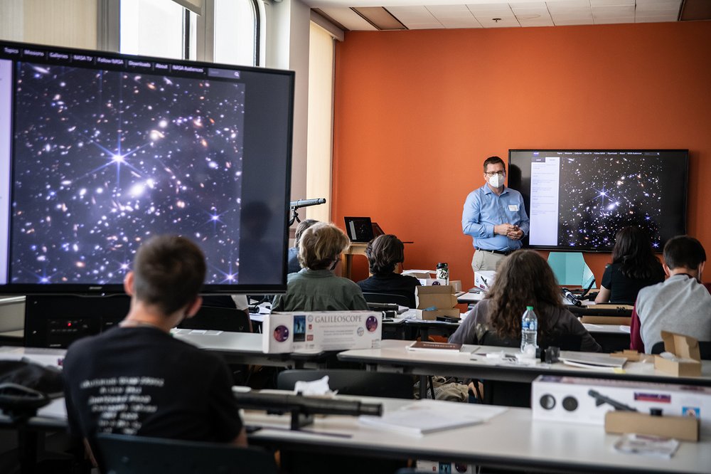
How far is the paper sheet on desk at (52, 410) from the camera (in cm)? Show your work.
Endpoints: (37, 413), (66, 413)
Actual span ≈ 8.8 cm
Span in the image = 66 - 37 = 29 px
Focal length ≈ 770 px
Depth = focal length · actual span / span in the image = 770 · 8.8 / 29 = 233.7 cm
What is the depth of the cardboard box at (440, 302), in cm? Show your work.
Endpoints: (416, 302), (457, 302)
Actual span ≈ 25.7 cm
Span in the image = 457 - 416 = 41 px
Depth = focal length · actual span / span in the image = 770 · 25.7 / 41 = 482.7 cm
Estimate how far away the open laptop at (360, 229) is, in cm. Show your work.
Endpoints: (345, 228), (380, 228)
Actual span ≈ 36.7 cm
Span in the image = 380 - 345 = 35 px
Depth = focal length · actual span / span in the image = 770 · 36.7 / 35 = 807.4 cm
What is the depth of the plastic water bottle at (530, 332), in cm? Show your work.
Endpoints: (531, 305), (529, 356)
Actual span ≈ 22.1 cm
Span in the image = √((531 - 529)² + (356 - 305)²) = 51 px
Depth = focal length · actual span / span in the image = 770 · 22.1 / 51 = 333.7 cm
